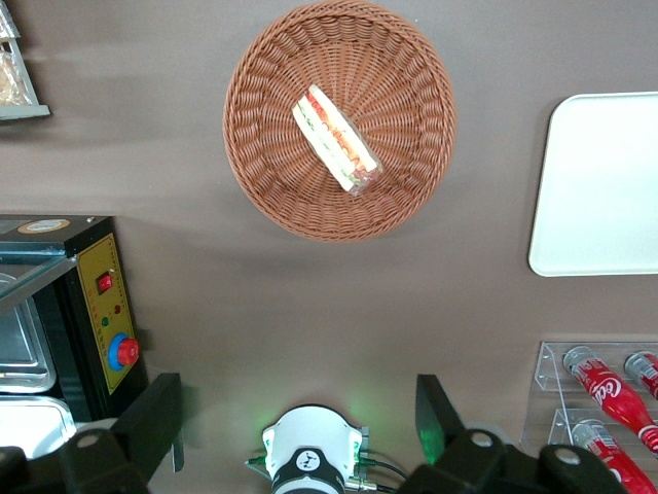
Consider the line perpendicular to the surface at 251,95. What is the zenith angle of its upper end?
Approx. 60°.

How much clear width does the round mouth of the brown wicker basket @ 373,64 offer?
Approx. 0.274 m.

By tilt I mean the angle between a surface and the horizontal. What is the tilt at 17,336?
Approx. 7°.

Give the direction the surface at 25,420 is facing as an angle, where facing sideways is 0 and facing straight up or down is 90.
Approx. 84°.

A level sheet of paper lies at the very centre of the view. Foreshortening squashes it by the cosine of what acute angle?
Approx. 21°.

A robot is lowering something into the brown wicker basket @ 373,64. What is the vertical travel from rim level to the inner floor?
Approx. 0.044 m.

